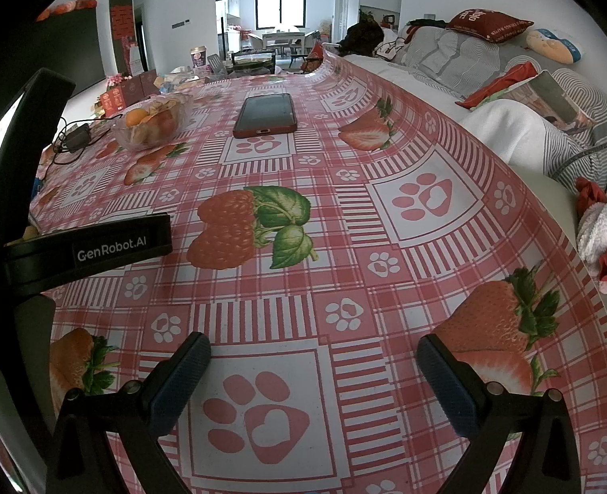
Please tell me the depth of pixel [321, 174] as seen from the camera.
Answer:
20.2 cm from the camera.
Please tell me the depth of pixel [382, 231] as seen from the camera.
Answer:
15.6 cm from the camera.
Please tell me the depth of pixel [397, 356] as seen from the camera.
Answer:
10.4 cm from the camera.
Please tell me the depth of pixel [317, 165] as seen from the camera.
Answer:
21.2 cm from the camera.
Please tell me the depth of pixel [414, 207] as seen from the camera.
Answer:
16.2 cm from the camera.
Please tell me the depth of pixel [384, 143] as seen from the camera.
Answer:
21.8 cm from the camera.
